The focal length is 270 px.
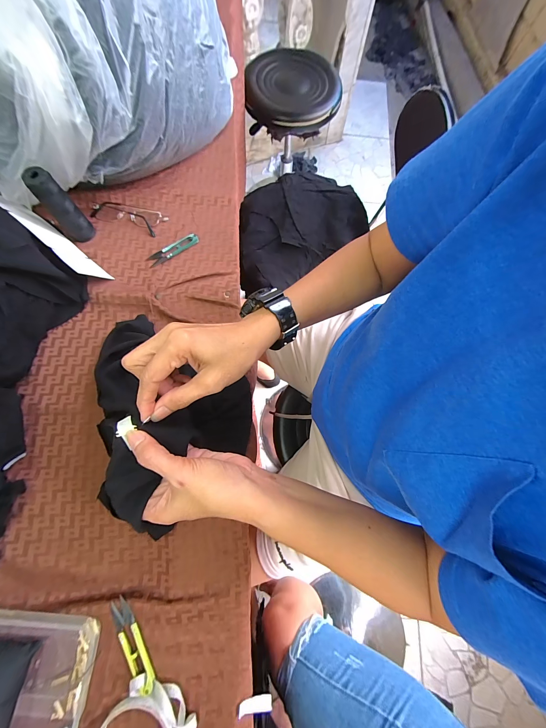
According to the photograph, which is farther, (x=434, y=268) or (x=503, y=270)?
(x=434, y=268)

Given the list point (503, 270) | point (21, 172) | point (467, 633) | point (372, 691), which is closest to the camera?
point (503, 270)

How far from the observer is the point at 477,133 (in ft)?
0.643

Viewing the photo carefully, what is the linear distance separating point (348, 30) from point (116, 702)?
184.0 cm

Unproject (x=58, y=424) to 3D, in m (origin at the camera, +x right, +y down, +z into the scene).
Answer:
(-0.326, 0.092, 0.404)

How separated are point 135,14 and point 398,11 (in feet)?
7.680

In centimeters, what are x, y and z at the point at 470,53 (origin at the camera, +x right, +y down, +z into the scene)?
(107.3, -169.0, 144.5)

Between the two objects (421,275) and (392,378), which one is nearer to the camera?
(421,275)

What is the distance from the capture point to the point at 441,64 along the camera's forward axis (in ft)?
4.907

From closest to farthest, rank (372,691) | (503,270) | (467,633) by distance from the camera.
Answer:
(503,270) → (467,633) → (372,691)

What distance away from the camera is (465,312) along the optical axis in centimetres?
21.6

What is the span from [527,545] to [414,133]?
78.0cm

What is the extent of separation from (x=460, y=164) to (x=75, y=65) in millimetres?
445

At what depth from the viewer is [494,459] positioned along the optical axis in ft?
0.637

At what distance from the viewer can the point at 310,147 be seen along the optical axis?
134.8 cm

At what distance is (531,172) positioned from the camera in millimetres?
157

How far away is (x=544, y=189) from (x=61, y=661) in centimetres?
63.5

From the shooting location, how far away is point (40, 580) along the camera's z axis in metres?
0.346

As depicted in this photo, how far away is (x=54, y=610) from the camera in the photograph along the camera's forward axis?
33.7cm

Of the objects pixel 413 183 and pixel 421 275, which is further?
pixel 413 183

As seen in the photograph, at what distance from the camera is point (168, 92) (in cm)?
41.7

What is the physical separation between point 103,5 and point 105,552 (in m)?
0.687

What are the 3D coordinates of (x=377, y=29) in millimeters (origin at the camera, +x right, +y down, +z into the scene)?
(615, -1972, 1566)
